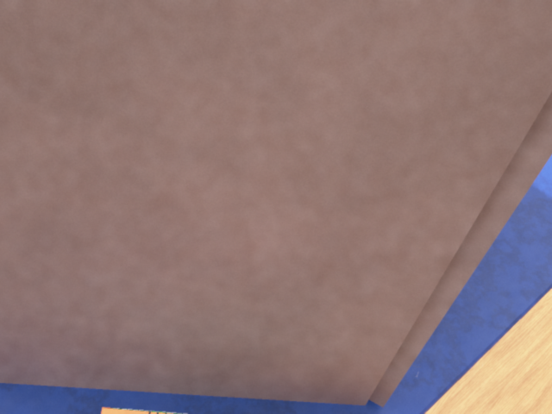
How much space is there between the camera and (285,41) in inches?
7.98

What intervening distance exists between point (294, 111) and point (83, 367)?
29.2 cm

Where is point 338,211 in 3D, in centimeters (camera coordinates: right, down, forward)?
(2.9, 0.2, 27.7)

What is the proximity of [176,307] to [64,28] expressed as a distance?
0.196 metres

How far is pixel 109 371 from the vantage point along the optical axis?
432mm

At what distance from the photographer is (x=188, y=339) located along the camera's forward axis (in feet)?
1.269

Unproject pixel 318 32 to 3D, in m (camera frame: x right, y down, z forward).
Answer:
(0.014, -0.058, 0.200)

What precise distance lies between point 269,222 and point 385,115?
0.083 metres

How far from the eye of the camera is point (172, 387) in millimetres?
454

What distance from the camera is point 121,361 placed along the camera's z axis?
418 mm

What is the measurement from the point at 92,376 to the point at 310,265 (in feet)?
0.732

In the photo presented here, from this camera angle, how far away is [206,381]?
44.3 cm

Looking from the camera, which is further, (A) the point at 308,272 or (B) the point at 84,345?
(B) the point at 84,345

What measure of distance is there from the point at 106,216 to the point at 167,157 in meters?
0.055

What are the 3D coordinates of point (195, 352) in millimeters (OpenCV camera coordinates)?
(-55, 99, 402)

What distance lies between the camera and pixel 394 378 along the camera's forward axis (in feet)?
1.408

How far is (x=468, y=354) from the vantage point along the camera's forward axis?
509 mm

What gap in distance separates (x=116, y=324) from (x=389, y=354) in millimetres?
180

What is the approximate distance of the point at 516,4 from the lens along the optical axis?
19.1 centimetres
